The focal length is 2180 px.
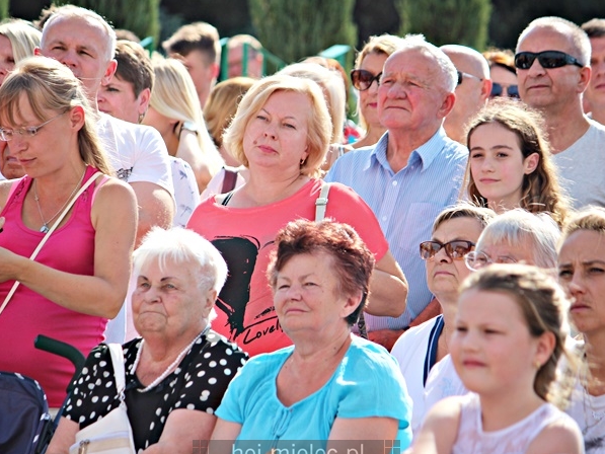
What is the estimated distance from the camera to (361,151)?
403 inches

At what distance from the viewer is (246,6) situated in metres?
44.6

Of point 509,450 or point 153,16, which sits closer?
point 509,450

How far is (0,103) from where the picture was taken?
783 cm

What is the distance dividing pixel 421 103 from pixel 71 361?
123 inches

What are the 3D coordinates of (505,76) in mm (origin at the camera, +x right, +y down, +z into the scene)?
(1303, -968, 14032)

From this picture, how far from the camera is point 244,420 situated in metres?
6.71

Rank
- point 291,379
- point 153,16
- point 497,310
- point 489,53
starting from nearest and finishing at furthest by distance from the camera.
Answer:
1. point 497,310
2. point 291,379
3. point 489,53
4. point 153,16

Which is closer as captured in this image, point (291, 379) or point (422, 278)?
point (291, 379)

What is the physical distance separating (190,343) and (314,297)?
0.67m

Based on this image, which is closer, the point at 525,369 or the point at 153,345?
the point at 525,369

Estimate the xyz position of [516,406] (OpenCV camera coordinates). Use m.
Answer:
(0.51, 0.43, 5.25)

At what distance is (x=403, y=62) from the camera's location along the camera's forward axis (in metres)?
10.2

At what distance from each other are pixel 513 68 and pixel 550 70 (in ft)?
11.0

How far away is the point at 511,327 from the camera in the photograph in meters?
5.16

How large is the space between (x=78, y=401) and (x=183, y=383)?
38 centimetres

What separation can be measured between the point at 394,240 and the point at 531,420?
4250 mm

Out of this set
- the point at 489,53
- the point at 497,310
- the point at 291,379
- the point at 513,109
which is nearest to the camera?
the point at 497,310

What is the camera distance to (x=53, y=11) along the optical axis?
11593mm

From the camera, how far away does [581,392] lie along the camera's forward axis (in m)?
6.41

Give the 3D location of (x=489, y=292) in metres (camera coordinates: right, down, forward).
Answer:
(0.45, 0.16, 5.22)

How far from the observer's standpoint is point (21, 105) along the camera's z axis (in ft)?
25.5

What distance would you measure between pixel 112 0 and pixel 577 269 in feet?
67.9
